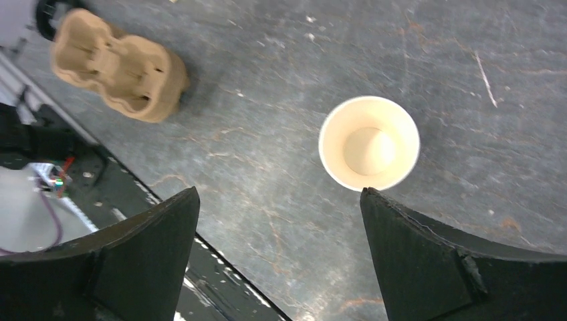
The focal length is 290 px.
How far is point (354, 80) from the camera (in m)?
0.378
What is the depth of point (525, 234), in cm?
31.7
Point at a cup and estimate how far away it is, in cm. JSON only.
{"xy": [369, 135], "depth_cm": 36.5}
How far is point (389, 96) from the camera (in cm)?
36.4
